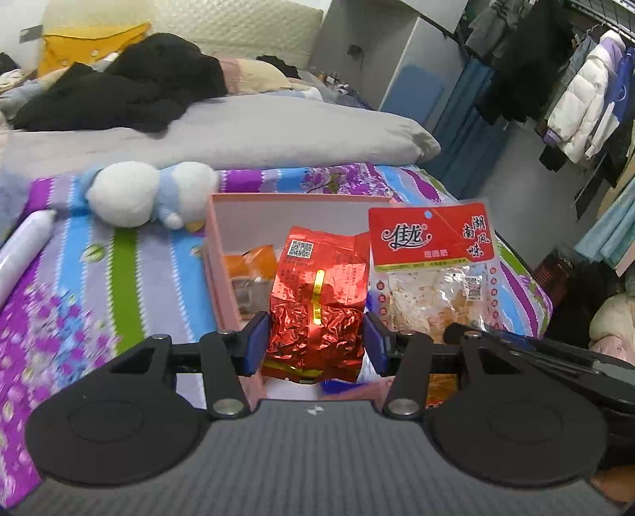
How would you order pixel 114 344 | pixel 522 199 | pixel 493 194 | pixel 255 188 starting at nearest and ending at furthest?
pixel 114 344 → pixel 255 188 → pixel 522 199 → pixel 493 194

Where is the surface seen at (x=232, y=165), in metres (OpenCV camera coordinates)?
(-0.180, -0.180, 0.597)

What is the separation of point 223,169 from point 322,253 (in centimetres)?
49.4

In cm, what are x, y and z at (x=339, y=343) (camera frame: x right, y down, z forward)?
(1.1, 4.8, 14.7)

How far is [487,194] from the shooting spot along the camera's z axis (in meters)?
2.182

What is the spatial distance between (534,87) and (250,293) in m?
1.606

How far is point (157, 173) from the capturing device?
16.69 inches

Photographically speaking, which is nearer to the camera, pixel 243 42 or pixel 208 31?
pixel 208 31

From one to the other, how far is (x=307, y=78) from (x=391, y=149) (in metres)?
0.815

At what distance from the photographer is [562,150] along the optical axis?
0.911m

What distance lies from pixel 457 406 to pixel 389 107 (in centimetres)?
208.5

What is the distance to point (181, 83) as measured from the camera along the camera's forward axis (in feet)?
2.333

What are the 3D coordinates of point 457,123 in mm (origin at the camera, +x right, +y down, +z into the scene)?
(1182, -1077, 2162)

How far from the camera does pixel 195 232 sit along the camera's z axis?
485 mm

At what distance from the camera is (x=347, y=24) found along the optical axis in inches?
66.94

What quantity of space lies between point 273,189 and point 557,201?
215.6 centimetres

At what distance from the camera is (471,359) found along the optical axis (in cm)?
8.1

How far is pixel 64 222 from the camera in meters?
0.386

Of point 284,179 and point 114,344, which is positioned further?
point 284,179

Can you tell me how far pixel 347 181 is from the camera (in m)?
0.757

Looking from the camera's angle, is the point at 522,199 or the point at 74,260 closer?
the point at 74,260

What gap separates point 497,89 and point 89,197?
1643 millimetres

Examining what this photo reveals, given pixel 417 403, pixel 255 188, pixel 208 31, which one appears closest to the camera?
pixel 417 403
